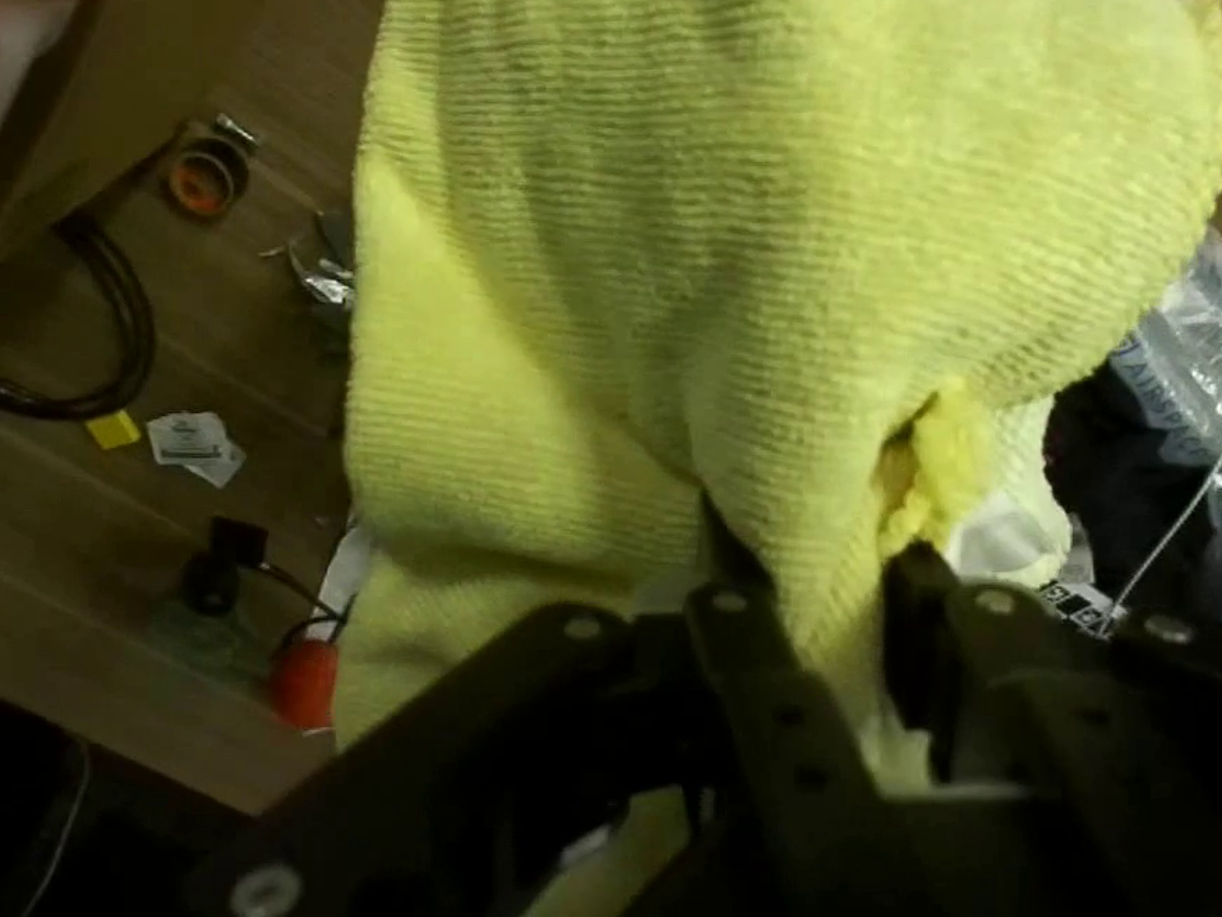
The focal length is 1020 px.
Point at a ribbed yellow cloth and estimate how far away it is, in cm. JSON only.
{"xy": [791, 168], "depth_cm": 12.4}
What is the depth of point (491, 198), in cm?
15.1
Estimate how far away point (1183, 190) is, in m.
0.128
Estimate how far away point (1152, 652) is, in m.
0.116
